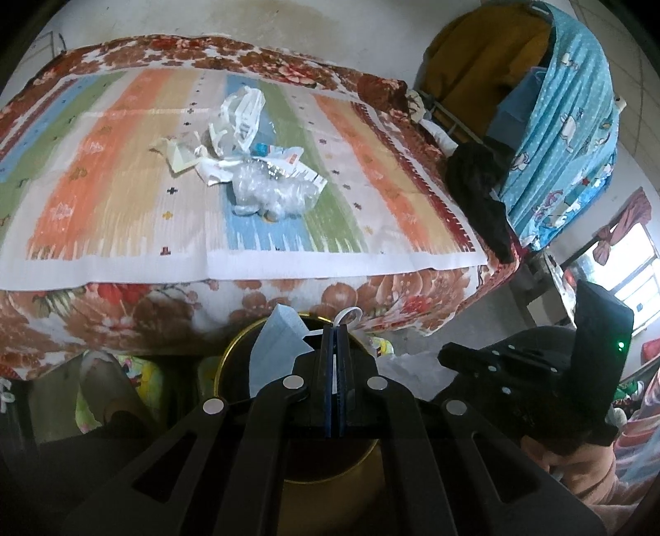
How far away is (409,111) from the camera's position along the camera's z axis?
1.121m

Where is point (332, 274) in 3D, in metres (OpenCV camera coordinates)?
(-0.002, 0.002, 0.367)

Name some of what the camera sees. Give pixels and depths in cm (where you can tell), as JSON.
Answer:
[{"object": "blue curtain", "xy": [569, 123]}, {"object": "striped mat", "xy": [123, 185], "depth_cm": 26.3}, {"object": "blue mask", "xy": [275, 351], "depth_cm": 17.4}, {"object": "floral blanket", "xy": [144, 305], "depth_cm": 23.3}, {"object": "gold-rimmed bin", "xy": [230, 358], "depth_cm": 29.0}]

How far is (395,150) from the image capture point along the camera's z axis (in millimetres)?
796

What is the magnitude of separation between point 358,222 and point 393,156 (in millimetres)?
437

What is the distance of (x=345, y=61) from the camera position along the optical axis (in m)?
1.004

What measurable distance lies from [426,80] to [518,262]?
116.8 centimetres

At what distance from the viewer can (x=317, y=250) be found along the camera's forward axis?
366mm

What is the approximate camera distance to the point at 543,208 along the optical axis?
3.509ft

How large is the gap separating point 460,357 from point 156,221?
1.206 ft

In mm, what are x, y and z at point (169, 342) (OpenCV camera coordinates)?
(-241, 102, 305)

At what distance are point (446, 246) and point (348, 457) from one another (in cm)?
48.8

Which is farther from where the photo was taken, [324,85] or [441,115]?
[441,115]

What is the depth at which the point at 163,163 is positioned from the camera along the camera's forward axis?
1.057 feet

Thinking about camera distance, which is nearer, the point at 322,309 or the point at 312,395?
the point at 312,395

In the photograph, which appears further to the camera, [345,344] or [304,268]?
[304,268]

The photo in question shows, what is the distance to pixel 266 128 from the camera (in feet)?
1.672

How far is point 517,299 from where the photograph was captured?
7.034 ft
